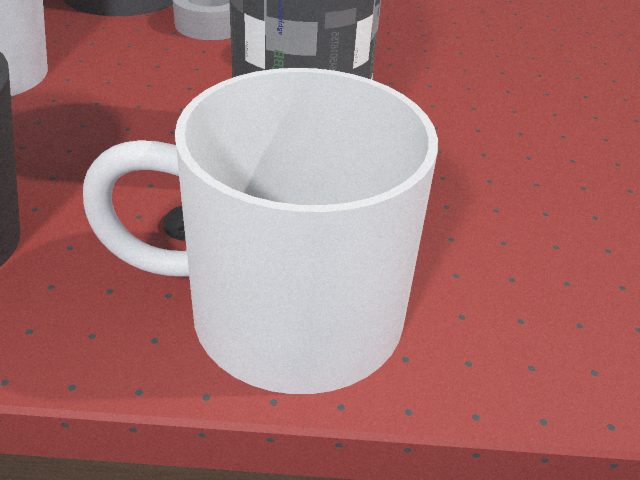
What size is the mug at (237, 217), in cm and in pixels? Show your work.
Physical size ≈ 11.8 cm
Edges: (83, 187), (417, 253)
Apparent size = sqrt((417 - 83)^2 + (253 - 187)^2) = 340 px
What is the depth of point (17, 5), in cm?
36.2
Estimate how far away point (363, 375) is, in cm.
25.4
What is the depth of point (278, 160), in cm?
27.8
